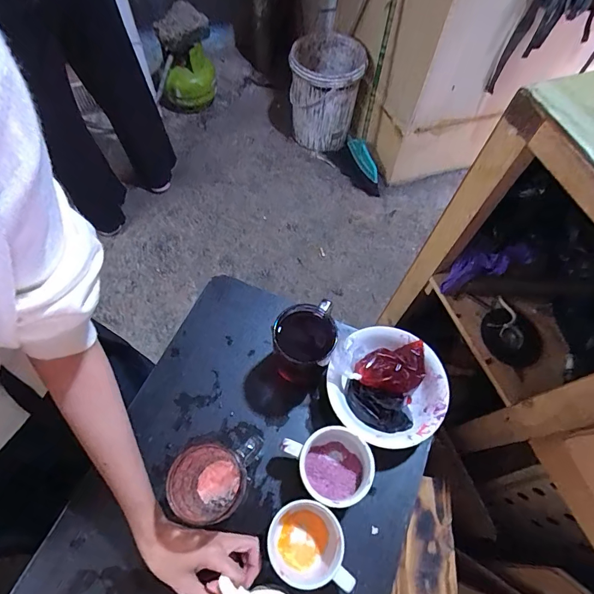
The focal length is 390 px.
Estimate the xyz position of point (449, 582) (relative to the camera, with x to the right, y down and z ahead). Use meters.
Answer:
(0.214, 0.401, 0.554)

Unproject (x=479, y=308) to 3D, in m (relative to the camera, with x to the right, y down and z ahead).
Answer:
(0.305, 0.019, 0.657)

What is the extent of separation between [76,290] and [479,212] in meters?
0.51

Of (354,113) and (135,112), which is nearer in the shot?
(135,112)

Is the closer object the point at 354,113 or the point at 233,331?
the point at 233,331

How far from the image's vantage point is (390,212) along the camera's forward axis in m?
1.55

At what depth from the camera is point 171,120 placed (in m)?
1.66

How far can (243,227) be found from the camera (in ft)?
4.87

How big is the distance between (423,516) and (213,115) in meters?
1.67

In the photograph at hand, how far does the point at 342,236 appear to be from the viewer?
4.911ft

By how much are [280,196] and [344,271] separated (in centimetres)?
40.5

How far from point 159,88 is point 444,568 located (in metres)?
1.82

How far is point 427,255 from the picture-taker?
27.36 inches

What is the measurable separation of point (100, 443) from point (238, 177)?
4.485 feet

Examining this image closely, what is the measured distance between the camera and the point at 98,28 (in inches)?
45.86

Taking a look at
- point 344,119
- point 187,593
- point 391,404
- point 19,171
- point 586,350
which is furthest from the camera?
point 344,119

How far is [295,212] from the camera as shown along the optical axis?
1532mm

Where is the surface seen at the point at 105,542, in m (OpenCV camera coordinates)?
(-0.229, 0.293, 0.472)

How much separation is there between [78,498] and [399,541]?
405 millimetres

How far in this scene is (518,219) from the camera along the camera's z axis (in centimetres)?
53.8

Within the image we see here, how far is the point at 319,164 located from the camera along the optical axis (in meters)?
1.63

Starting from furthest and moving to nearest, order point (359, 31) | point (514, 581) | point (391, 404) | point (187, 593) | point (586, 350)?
point (359, 31), point (514, 581), point (586, 350), point (391, 404), point (187, 593)

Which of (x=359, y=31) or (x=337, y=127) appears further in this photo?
(x=337, y=127)
